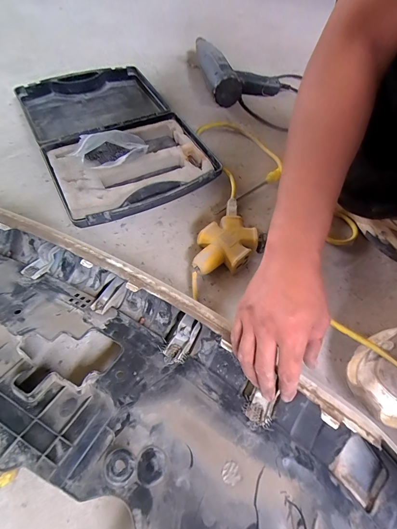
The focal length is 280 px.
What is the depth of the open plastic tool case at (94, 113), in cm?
54.6
